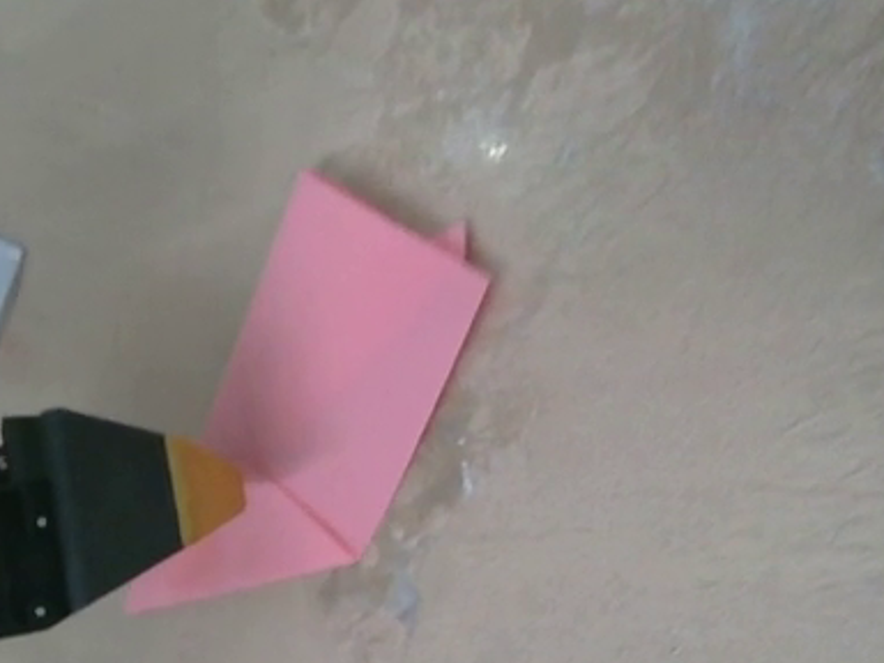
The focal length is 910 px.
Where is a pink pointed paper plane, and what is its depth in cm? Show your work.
Pixel: (367, 305)
Opposite edges: (246, 587), (397, 223)
Apparent span = sqrt((397 - 246)^2 + (587 - 223)^2) = 394 px
Actual span ≈ 14.2 cm
Distance from the camera = focal length * actual span / apparent span = 910 * 14.2 / 394 = 32.8 cm
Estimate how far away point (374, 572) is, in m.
0.296
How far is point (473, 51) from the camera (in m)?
0.287
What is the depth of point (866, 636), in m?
0.201
